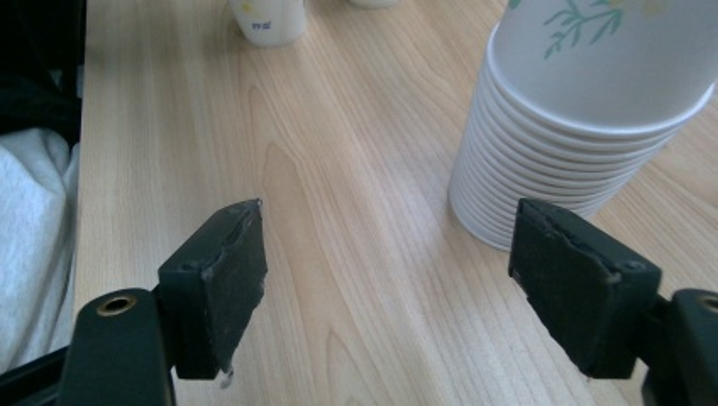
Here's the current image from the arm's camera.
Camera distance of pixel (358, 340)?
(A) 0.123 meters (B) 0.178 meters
B
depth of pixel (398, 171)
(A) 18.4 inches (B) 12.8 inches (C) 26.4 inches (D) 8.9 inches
D
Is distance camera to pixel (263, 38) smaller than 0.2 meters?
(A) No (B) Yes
A
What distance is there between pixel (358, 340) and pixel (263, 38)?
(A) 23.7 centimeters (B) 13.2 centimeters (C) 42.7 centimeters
A
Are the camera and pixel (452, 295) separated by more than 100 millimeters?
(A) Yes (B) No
A
